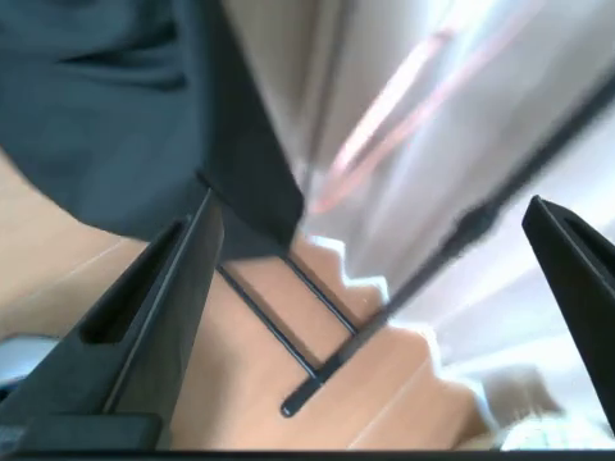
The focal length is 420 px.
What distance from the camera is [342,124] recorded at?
32.53 inches

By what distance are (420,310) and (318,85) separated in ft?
2.03

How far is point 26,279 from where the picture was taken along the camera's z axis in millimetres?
1117

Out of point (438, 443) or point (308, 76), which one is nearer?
point (308, 76)

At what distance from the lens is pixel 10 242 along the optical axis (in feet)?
3.79

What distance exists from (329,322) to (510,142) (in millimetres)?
751

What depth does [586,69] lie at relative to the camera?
41.7cm

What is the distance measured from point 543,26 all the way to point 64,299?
1.19 m

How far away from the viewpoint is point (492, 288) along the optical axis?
2.756ft

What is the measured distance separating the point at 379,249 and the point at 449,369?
0.40m

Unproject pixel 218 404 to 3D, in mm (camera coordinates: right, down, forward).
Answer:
(-220, 437, 1051)

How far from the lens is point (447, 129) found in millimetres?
639

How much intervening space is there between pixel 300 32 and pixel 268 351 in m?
0.79

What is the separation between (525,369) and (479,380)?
232mm

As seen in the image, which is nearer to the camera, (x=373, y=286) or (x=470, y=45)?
(x=470, y=45)

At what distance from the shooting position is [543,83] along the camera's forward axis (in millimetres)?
486

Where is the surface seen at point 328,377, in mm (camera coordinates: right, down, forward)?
(59, 385, 1076)

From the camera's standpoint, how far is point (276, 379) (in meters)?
1.09

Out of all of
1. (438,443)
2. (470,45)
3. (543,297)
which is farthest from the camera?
(438,443)

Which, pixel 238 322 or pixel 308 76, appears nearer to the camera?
pixel 308 76

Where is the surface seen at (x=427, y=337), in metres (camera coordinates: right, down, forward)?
(0.353, 0.313, 1.172)

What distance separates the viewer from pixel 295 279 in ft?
4.01

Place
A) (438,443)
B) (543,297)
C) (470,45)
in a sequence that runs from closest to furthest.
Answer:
(470,45) → (543,297) → (438,443)
